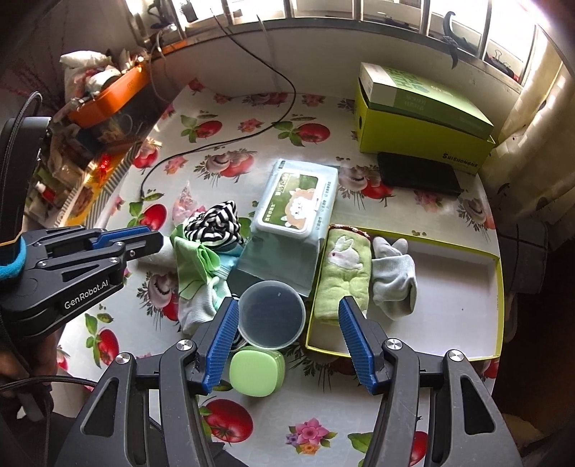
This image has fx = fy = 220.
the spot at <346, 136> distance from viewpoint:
0.392m
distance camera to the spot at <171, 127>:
0.434m
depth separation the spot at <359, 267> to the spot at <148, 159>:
0.170m
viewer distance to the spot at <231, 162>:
0.387m
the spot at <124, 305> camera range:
0.291m
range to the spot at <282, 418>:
0.208m
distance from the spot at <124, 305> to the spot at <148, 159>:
0.325m
